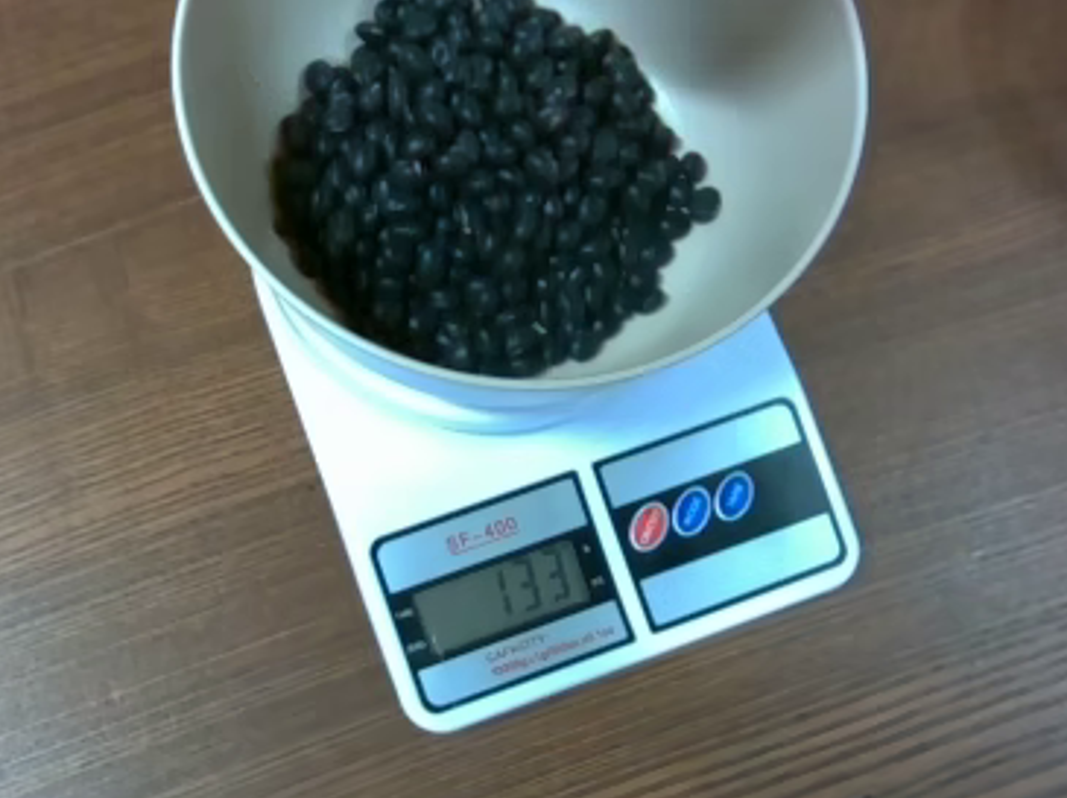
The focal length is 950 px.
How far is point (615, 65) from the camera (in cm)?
28.3
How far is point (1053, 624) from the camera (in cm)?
31.1
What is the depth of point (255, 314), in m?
0.323
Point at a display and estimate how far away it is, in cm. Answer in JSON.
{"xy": [477, 606], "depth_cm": 28.8}
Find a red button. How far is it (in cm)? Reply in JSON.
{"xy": [653, 518], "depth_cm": 29.3}
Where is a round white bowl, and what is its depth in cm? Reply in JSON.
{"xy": [749, 57], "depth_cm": 26.4}
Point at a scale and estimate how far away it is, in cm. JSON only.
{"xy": [594, 530], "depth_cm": 29.2}
